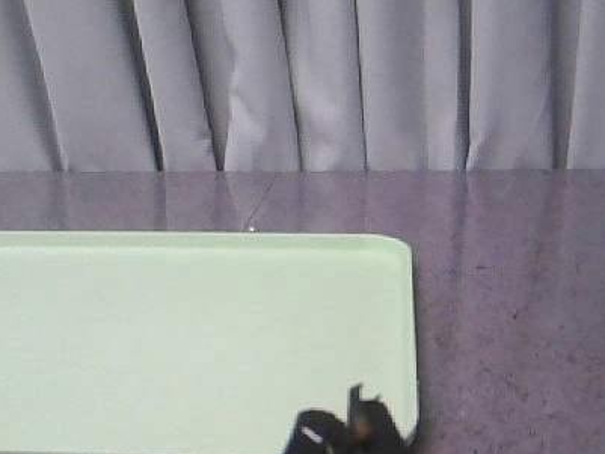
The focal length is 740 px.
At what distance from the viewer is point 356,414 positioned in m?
0.108

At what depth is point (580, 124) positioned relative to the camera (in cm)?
72.8

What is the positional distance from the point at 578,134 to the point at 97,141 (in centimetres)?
49.2

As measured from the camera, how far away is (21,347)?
394 millimetres

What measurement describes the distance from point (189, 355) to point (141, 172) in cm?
44.2

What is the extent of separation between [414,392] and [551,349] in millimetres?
99

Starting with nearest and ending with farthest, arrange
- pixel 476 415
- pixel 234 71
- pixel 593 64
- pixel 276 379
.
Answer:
pixel 476 415 < pixel 276 379 < pixel 593 64 < pixel 234 71

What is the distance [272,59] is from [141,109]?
147 mm

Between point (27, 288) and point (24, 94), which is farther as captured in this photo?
point (24, 94)

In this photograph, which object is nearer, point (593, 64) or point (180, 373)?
point (180, 373)

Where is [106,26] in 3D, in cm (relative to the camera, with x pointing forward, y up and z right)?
(75.2, 19.7, -19.2)

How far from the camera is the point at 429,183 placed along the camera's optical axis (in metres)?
0.711

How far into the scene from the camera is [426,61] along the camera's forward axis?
73.6 cm

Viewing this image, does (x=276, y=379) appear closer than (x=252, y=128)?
Yes

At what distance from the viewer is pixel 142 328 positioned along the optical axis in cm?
41.3

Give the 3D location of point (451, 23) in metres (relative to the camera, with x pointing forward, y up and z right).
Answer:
(0.715, 0.194, 0.143)

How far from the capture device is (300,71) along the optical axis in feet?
2.515

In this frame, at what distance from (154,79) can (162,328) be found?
41.7cm

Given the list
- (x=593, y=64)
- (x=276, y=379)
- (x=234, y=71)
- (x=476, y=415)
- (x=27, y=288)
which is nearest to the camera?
(x=476, y=415)

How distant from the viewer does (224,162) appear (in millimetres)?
806

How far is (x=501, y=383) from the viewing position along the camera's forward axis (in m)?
0.347

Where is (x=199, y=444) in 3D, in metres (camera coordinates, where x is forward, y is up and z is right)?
(0.304, -0.089, -0.042)
